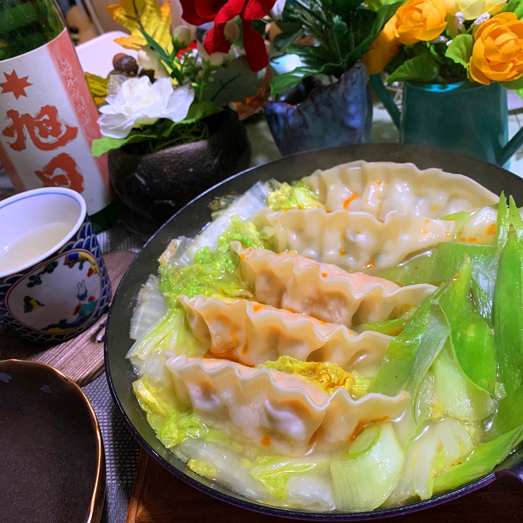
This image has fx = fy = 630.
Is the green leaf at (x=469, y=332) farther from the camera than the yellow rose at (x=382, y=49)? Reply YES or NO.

NO.

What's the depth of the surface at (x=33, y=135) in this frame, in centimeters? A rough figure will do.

42

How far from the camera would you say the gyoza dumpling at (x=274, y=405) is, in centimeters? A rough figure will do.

32

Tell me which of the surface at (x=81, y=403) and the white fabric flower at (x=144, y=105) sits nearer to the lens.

surface at (x=81, y=403)

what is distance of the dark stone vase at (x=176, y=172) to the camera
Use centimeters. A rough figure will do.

42

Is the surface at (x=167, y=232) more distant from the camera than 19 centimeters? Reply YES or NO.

YES.

